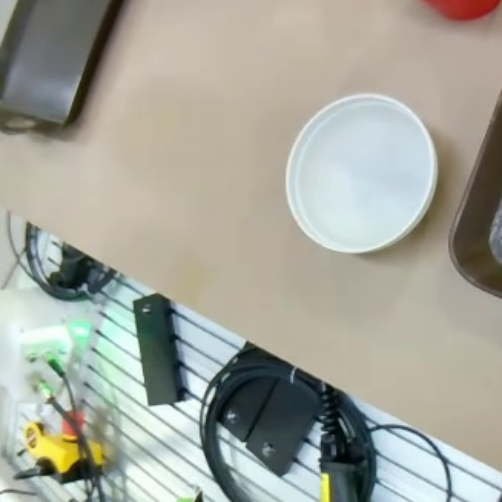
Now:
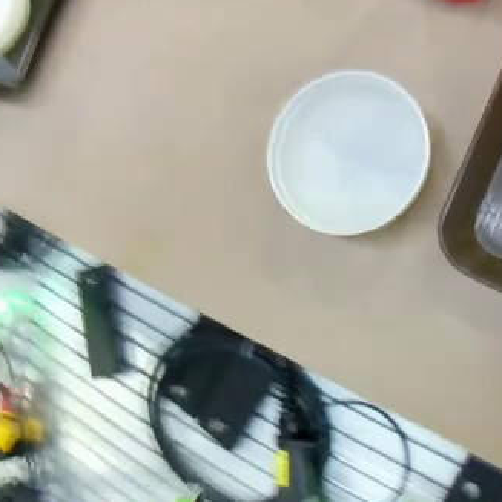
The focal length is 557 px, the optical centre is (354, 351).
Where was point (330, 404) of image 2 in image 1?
[374, 429]
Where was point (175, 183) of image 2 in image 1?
[211, 214]
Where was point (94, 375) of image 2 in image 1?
[152, 401]
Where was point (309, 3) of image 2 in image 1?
[324, 36]
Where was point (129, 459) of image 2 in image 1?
[186, 485]
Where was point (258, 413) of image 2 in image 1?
[307, 439]
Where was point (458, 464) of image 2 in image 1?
[499, 489]
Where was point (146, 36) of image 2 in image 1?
[181, 77]
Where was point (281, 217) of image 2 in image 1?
[306, 241]
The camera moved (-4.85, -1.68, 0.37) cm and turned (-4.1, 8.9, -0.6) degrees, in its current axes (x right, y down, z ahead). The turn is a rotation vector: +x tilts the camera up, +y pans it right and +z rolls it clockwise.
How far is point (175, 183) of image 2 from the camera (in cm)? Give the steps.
In image 1: (211, 214)
Lens distortion: too large to triangulate
Depth by eye ~ 44.5 cm
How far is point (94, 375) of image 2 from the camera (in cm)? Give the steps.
In image 1: (152, 401)
Lens distortion: too large to triangulate
Depth by eye ~ 65.0 cm
